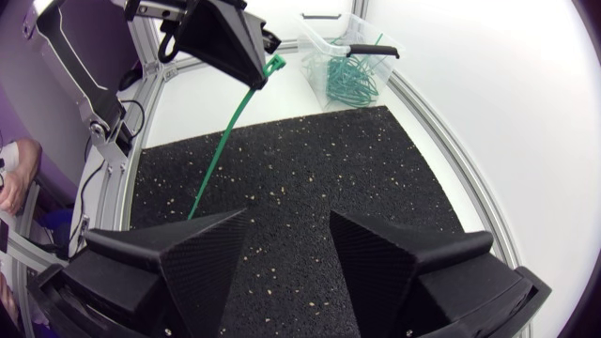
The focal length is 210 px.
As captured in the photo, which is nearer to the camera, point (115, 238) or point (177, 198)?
point (115, 238)

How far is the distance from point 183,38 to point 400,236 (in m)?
0.179

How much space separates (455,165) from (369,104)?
255 mm

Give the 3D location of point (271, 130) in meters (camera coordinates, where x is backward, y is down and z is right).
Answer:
(-0.425, -0.055, -0.040)

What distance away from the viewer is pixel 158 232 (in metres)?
0.056

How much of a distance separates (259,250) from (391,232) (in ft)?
0.833

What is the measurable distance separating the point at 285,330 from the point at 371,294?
0.748ft

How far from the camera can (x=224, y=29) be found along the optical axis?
12.0 centimetres

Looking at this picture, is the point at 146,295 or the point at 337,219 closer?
the point at 146,295

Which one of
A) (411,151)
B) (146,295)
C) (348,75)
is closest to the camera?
(146,295)

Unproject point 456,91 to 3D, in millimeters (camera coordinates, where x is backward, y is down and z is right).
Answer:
(-369, -155, 384)

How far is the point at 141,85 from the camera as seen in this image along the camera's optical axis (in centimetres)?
52.7

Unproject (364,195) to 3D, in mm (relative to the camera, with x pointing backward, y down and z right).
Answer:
(-337, 62, 121)

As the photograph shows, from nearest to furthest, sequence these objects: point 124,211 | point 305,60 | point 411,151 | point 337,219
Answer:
point 337,219 < point 124,211 < point 411,151 < point 305,60

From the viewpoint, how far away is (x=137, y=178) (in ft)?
1.150

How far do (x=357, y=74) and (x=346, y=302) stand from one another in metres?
0.438

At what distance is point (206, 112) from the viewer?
48.4 cm

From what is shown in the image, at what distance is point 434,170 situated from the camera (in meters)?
0.381

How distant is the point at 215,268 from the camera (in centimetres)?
7.3

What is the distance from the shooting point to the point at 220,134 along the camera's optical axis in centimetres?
42.0

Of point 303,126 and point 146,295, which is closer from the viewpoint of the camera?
point 146,295

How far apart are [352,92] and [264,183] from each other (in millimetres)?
289

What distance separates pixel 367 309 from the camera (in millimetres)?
68
